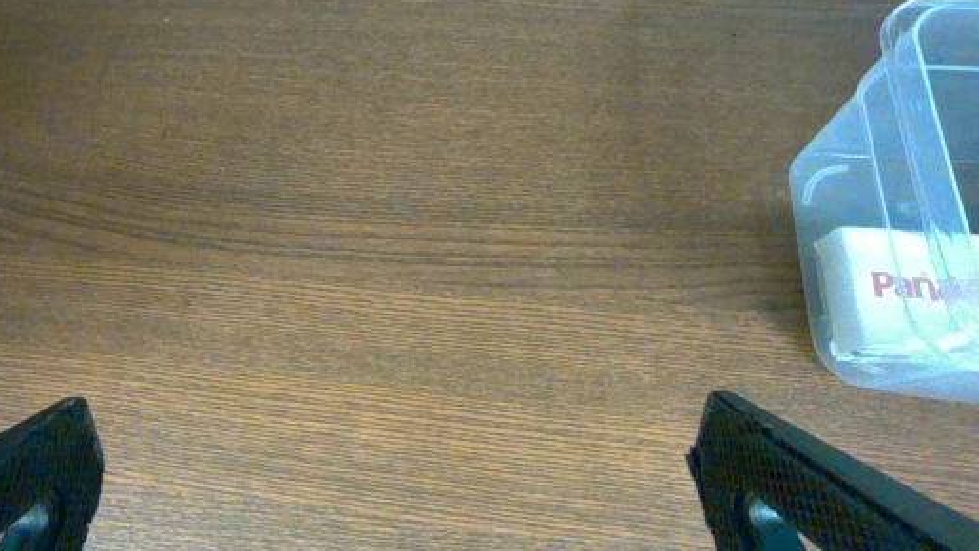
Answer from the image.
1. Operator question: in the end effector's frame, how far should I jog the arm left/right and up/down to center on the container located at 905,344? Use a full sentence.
The alignment correction needed for the container located at 905,344 in the tool frame is 201 mm right and 83 mm down.
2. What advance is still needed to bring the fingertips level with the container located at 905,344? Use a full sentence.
The axial distance from the jaws to the container located at 905,344 is 125 mm.
